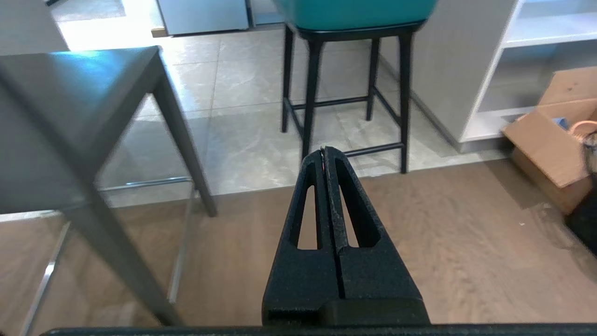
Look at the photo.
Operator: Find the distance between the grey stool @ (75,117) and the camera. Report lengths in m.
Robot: The depth is 0.428 m.
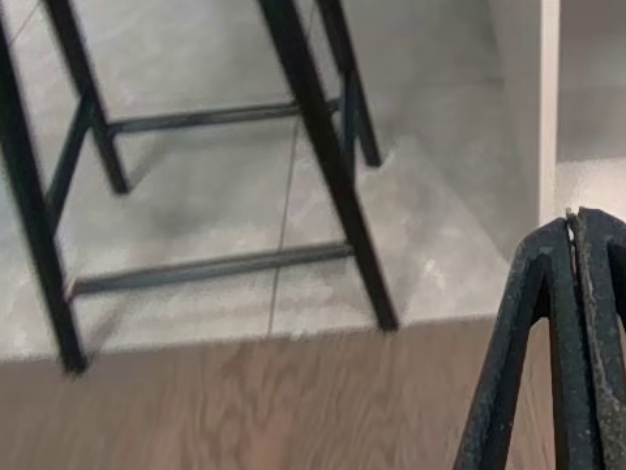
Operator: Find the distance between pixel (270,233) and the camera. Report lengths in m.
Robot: The depth is 1.331 m.
